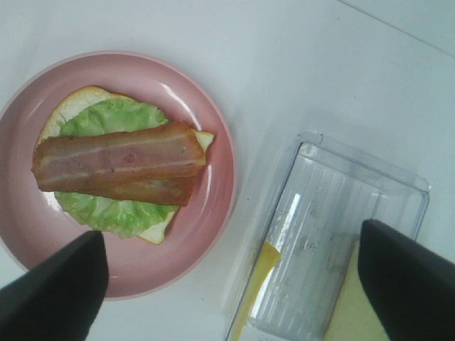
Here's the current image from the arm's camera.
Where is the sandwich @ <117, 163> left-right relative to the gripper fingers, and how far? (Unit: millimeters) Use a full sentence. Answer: Measured left/right from the fingertips, the sandwich @ <117, 163> sits 87 millimeters to the left.
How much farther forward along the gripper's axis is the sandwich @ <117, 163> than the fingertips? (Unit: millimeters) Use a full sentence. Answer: The approach depth from the fingertips to the sandwich @ <117, 163> is about 173 millimeters.
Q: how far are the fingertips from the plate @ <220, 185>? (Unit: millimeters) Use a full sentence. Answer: The distance from the fingertips to the plate @ <220, 185> is 206 millimeters.
